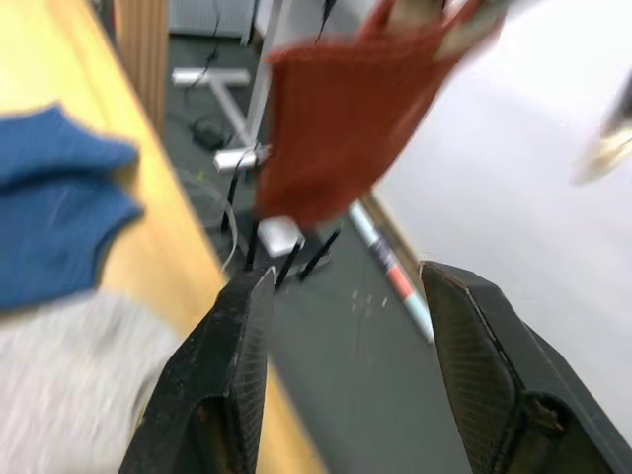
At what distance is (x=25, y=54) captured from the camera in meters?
0.336

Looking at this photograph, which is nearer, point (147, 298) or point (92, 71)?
point (147, 298)

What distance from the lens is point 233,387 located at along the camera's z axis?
60mm

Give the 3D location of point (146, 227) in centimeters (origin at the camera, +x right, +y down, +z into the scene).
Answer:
(-11.8, -0.5, 26.4)

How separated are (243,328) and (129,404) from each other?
0.160 m

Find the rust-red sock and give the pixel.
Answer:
(341, 118)

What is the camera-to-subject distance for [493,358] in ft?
0.211

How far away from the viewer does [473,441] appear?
72 mm

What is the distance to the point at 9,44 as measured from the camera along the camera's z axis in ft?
1.107

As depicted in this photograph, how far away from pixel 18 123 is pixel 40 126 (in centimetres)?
1.6

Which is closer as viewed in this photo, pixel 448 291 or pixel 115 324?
pixel 448 291

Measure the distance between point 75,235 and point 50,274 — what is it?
0.094 feet

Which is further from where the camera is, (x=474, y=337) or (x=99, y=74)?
(x=99, y=74)

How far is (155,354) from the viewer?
20.9cm

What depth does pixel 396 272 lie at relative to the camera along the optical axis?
1.150 meters

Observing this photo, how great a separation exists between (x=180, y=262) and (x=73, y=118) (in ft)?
0.477

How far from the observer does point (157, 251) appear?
0.255 meters

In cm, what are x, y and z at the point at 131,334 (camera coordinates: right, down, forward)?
(-10.3, 5.5, 21.2)
